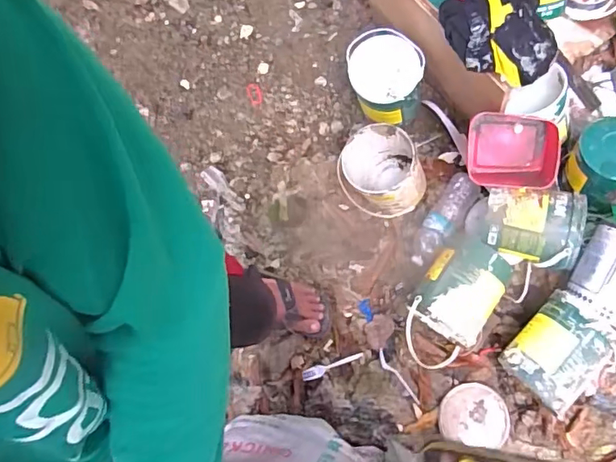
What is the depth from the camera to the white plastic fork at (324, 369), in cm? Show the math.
Opposite edges: (302, 377), (364, 356)
True size parallel to the image plane ≈ 15.8 cm
Size in the image = sqrt((364 - 302)^2 + (377 - 356)^2) = 65 px
Focal length ≈ 520 px
Distance = focal length * true size / size in the image = 520 * 15.8 / 65 = 126.4 cm
